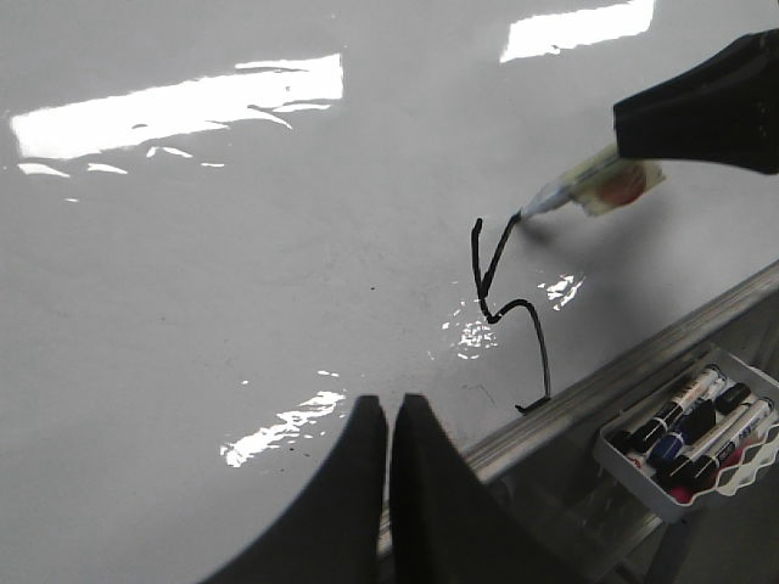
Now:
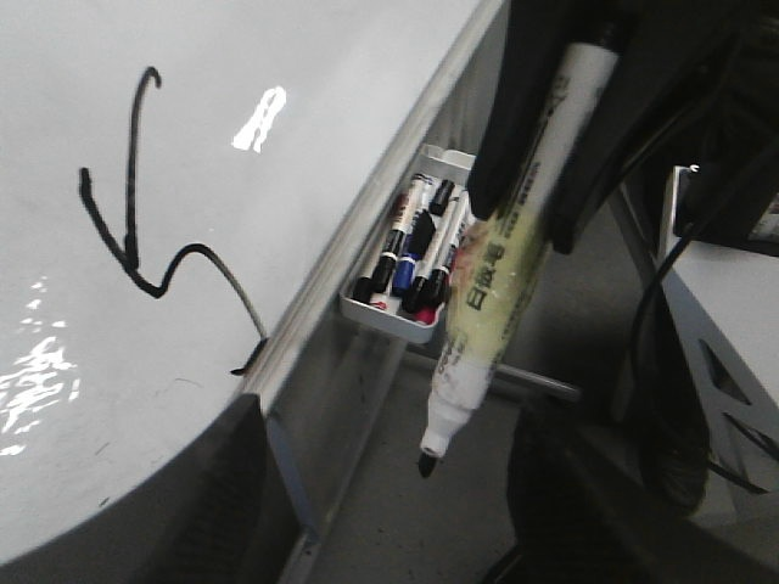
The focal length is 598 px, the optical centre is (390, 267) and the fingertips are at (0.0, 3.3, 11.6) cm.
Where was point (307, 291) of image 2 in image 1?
[593, 381]
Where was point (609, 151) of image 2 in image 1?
out of view
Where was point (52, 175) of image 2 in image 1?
[462, 215]
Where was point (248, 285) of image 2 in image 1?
[551, 350]
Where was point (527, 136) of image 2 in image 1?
out of view
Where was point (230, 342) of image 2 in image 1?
[523, 383]
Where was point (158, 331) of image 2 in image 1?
[482, 345]
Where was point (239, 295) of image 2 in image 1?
[542, 353]
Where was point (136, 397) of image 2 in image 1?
[452, 380]
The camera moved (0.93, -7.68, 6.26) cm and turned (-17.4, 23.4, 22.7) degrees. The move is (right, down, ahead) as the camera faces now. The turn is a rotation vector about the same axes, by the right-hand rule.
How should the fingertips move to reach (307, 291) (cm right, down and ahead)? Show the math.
Match in image 1: (593, 381)
Lens distortion: small
Corrected for the turn = (593, 381) rotated by (17.4, -23.4, -22.7) degrees = (337, 163)
Parallax in y = 163 - 291 = -128 px
Pixels from centre = 163 - 267 = -104 px
Depth = (focal length * move down - pixels from centre * move ahead) / parallax = (598 * (-7.68) - (-104) * 6.26) / (-128) = (-4592.64 - (-651.04)) / (-128) = -3941.6 / (-128) = 30.8 cm
Right of the camera = (x - centre x) * depth / focal length = (307 - 390) * 30.8 / 598 = -4.3 cm
Down from the camera = (y - centre y) * depth / focal length = (291 - 267) * 30.8 / 598 = 1.2 cm
From the fingertips = (right, down, depth) - fingertips = (-4.3, 1.2, 30.8) - (0.0, 3.3, 11.6) = (-4.3, -2.1, 19.2) cm
Between the fingers? no
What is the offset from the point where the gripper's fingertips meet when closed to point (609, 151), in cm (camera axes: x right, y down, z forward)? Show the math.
Match in image 1: out of view, so can't triangulate
Estimated depth: about 13.9 cm
Right of the camera = (x - centre x) * depth / focal length = (609 - 390) * 13.9 / 598 = 5.1 cm
Down from the camera = (y - centre y) * depth / focal length = (151 - 267) * 13.9 / 598 = -2.7 cm
From the fingertips = (right, down, depth) - fingertips = (5.1, -2.7, 13.9) - (0.0, 3.3, 11.6) = (5.1, -6.0, 2.3) cm
Between the fingers? no
